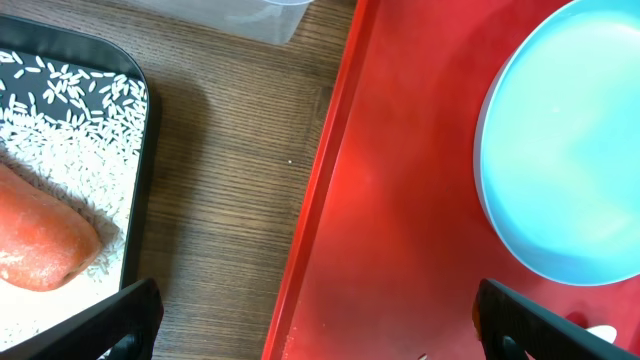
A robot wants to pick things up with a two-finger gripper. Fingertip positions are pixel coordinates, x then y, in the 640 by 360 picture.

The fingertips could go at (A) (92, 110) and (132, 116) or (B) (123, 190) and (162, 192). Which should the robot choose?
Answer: B

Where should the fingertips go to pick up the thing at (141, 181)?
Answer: [[118, 187], [168, 195]]

